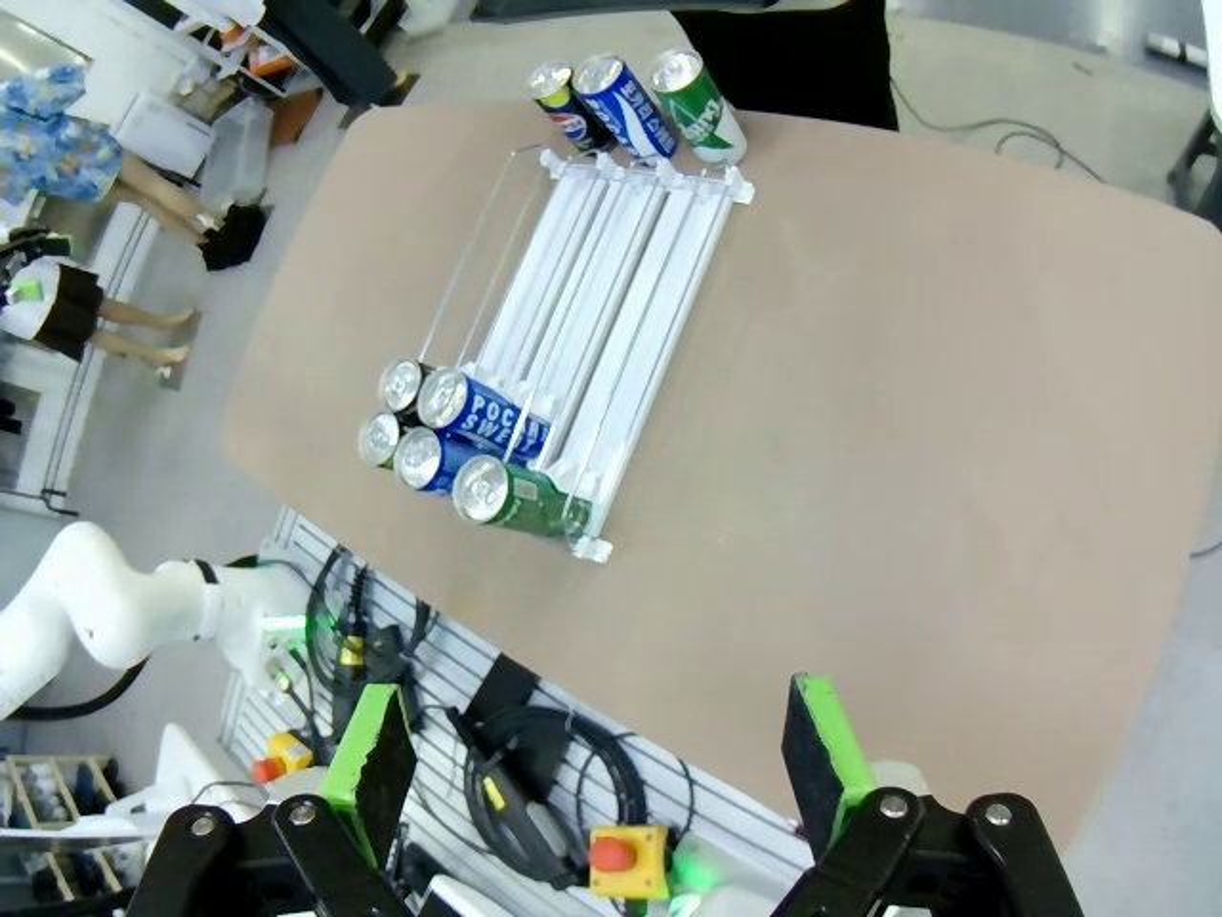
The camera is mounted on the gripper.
Looking at the green can located at <503, 495>, how wide is it? 4.6 centimeters
how far is the rack located at <583, 333> from the green can located at <503, 495> in real life 22.7 centimeters
Tell me how far into the scene the green can located at <503, 495> sits, measured from the camera. 50.9 centimeters
Depth reading at the rack located at <583, 333>? 66.9 centimeters
